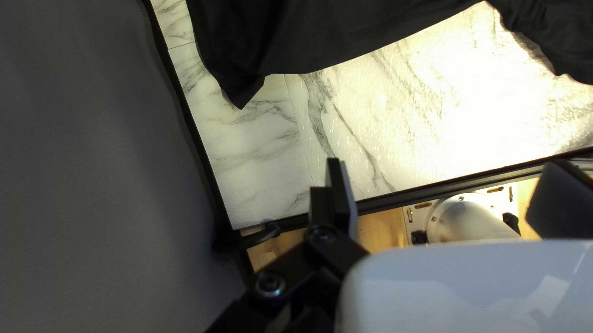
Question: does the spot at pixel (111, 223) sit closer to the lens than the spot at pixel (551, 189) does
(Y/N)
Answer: N

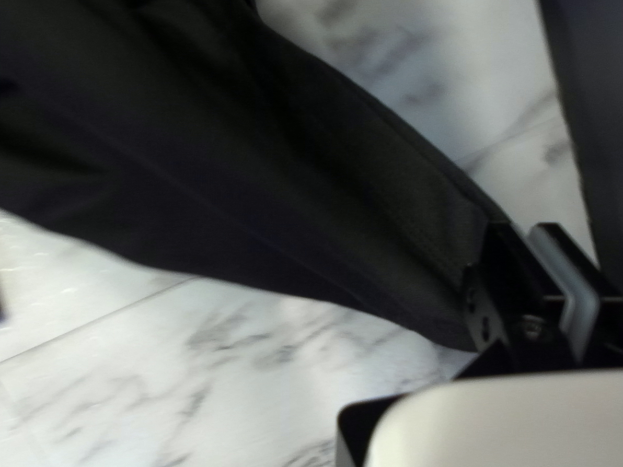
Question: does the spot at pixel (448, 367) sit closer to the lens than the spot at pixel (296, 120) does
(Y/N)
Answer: N

